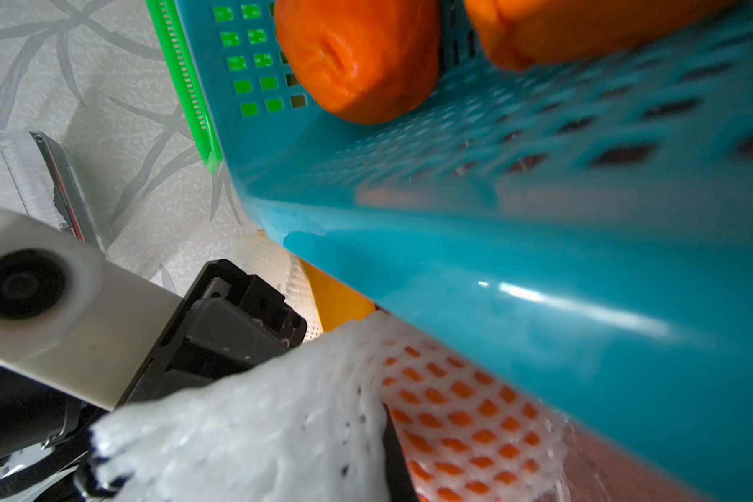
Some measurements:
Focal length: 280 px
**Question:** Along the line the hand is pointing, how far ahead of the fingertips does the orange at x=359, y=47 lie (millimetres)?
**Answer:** Still 64 mm.

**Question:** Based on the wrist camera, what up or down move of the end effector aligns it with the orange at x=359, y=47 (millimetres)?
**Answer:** Move 105 mm up.

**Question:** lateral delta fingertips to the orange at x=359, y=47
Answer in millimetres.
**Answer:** It comes to 3 mm left.

